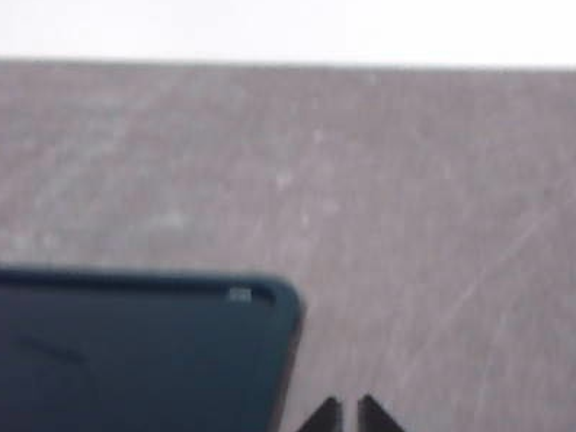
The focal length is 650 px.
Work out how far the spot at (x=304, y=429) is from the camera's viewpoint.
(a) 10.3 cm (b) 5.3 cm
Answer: a
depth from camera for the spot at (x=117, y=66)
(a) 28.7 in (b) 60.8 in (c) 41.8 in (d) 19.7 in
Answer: a
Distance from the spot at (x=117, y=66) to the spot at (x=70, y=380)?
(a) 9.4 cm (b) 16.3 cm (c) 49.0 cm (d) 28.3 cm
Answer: c
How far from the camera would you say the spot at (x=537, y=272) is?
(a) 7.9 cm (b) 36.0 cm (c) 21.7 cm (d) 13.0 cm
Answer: b
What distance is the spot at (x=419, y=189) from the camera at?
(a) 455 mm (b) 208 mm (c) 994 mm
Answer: a
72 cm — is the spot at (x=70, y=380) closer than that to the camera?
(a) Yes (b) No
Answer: a
